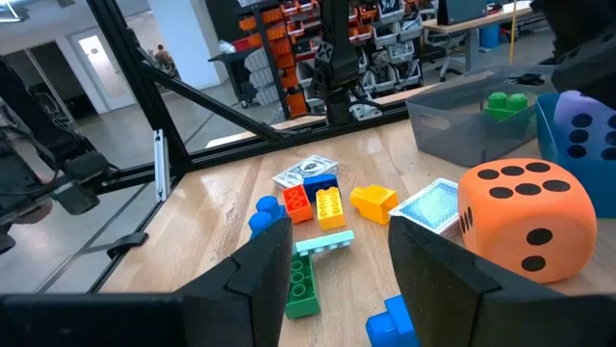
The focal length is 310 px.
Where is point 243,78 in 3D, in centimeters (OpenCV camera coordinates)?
(-76.4, -110.6, 356.9)

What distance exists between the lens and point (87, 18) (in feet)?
14.79

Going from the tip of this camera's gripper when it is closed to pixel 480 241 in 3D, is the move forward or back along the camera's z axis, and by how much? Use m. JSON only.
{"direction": "forward", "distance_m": 0.139}

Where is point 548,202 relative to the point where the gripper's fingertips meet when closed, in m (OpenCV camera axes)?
(0.162, 0.001, 0.115)

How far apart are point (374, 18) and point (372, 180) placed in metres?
1.84

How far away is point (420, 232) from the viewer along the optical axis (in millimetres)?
90

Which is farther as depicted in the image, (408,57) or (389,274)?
(408,57)

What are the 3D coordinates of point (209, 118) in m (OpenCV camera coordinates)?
(-1.281, -0.728, 3.977)

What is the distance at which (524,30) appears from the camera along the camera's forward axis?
12.426ft

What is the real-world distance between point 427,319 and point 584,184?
309 mm

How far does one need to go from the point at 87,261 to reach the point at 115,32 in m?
2.06

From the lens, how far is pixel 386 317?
235 millimetres

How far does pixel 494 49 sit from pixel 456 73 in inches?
23.99

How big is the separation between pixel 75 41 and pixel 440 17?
16.879ft

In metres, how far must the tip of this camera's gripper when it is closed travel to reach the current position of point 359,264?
0.23

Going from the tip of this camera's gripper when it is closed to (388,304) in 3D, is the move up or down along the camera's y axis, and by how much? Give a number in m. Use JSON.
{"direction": "down", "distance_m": 0.081}

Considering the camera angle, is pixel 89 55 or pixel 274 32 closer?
pixel 274 32

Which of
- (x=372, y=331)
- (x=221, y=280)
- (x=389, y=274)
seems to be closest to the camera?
(x=221, y=280)

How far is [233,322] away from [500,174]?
0.28 m

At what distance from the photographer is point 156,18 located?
4.71 m

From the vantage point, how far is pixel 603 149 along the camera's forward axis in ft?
1.14

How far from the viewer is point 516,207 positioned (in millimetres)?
229

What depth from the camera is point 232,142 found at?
0.71 m

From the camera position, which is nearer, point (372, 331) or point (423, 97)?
point (372, 331)

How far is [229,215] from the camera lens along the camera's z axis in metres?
0.48

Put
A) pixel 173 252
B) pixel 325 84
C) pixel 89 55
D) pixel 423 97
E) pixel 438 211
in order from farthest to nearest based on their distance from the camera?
pixel 89 55 → pixel 325 84 → pixel 423 97 → pixel 173 252 → pixel 438 211

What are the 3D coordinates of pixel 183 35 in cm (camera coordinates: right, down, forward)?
(-199.3, -220.5, 488.8)
